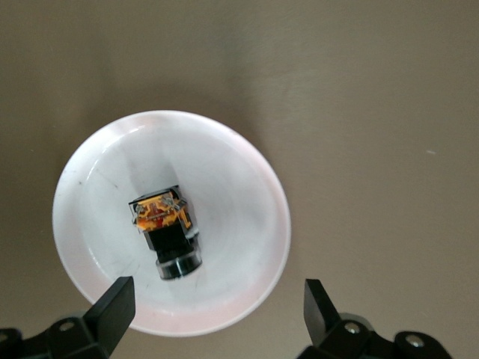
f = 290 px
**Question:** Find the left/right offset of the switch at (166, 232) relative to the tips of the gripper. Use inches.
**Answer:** left: 1.7 in

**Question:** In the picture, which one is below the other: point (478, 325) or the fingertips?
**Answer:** point (478, 325)

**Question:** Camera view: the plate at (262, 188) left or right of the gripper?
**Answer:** right

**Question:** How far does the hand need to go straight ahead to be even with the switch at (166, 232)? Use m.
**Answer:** 0.051 m

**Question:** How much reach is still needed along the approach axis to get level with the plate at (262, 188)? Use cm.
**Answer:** 6.8 cm

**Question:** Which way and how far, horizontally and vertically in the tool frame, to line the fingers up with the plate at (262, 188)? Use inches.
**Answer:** right: 1.1 in and up: 1.8 in

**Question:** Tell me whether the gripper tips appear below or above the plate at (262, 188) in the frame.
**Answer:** below

